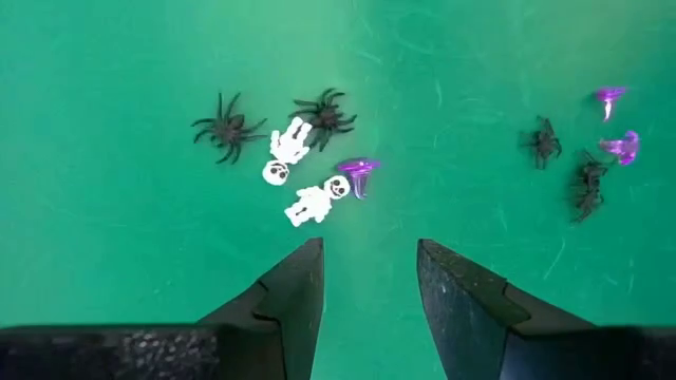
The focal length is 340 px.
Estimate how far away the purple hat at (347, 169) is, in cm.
19.0
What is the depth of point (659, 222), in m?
0.268
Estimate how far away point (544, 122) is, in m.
0.226
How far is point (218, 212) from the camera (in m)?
0.170
